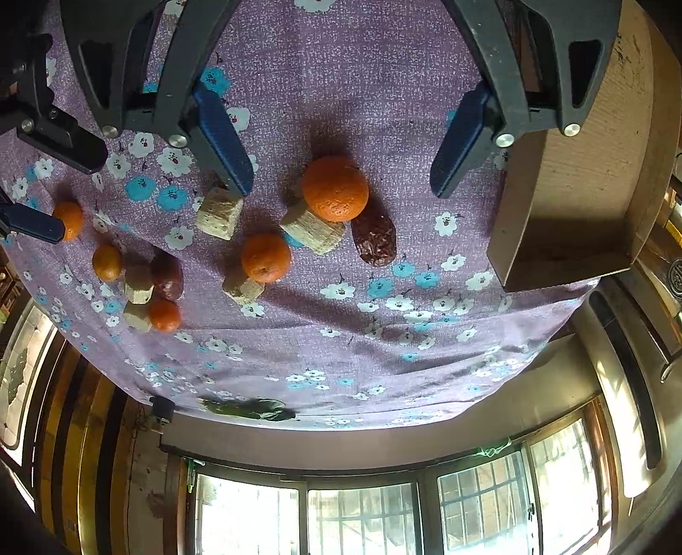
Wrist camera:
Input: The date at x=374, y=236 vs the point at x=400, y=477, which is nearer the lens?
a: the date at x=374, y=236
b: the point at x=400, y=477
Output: a: the date at x=374, y=236
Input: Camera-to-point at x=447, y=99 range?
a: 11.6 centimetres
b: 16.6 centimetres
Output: a: 11.6 centimetres
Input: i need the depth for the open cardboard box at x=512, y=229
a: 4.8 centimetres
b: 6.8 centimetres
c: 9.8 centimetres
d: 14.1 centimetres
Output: d: 14.1 centimetres
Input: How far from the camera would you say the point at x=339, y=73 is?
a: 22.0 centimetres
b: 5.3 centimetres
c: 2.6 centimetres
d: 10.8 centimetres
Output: d: 10.8 centimetres
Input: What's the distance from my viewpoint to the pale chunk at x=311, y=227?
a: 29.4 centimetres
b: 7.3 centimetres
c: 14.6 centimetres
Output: c: 14.6 centimetres
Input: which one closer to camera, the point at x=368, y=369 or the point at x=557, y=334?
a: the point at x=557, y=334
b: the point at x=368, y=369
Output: b: the point at x=368, y=369
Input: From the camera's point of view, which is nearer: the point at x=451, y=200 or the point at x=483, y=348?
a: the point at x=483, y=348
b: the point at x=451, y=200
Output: b: the point at x=451, y=200
